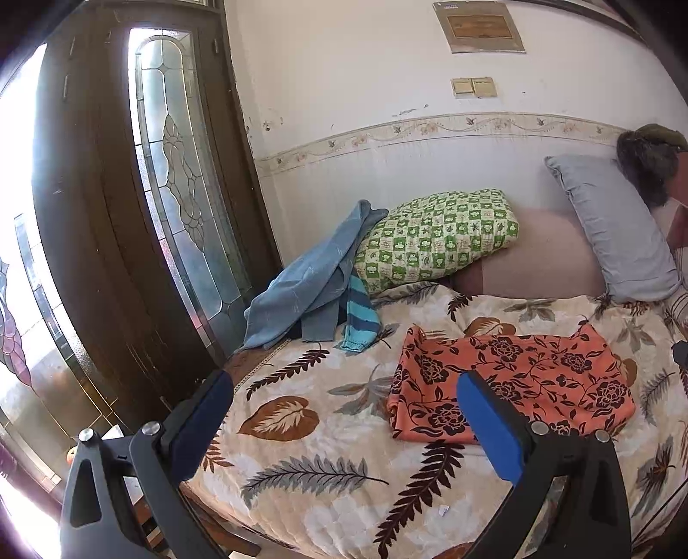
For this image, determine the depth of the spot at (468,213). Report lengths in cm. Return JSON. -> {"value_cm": 68.7}
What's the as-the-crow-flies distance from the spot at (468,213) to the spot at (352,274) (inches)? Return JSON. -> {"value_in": 15.4}
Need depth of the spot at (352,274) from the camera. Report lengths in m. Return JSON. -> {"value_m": 0.738}
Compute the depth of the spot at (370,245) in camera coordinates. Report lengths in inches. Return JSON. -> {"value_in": 30.4}
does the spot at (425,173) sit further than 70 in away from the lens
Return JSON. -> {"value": false}
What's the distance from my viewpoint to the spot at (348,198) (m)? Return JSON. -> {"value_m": 1.140}
